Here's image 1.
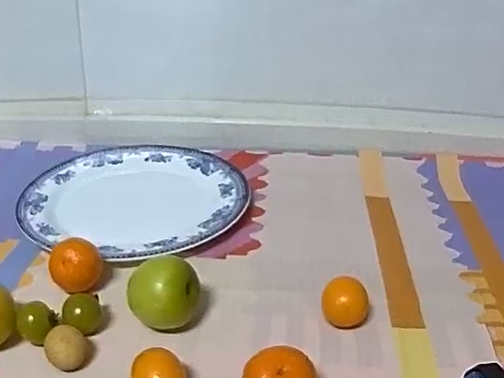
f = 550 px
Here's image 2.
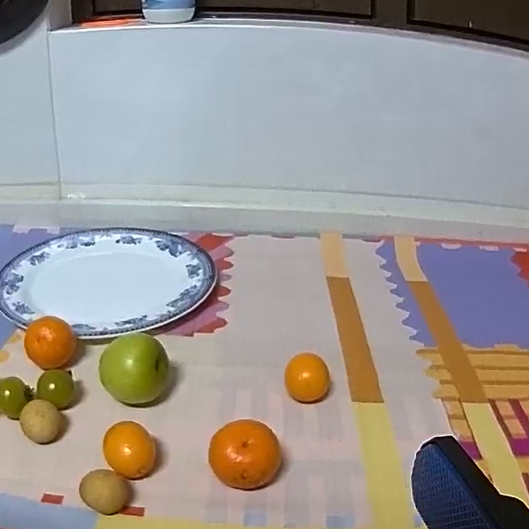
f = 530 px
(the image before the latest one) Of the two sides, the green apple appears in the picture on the left.
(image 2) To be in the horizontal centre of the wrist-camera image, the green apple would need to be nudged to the right.
